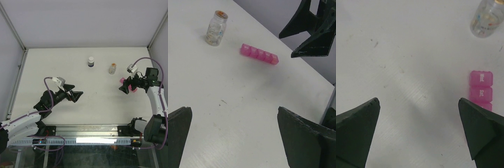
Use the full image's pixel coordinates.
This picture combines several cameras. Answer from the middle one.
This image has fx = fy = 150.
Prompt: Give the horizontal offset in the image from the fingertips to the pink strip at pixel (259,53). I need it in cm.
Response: 9 to the right

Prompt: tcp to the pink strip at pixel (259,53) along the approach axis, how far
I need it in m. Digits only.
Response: 0.35

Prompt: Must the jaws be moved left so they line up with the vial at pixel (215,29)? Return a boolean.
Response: true

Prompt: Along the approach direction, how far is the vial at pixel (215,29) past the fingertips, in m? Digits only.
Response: 0.34

